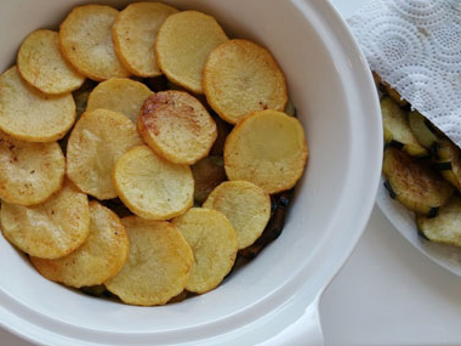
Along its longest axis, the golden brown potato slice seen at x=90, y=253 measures 4.7 centimetres.
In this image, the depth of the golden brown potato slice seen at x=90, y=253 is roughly 46.4 centimetres.
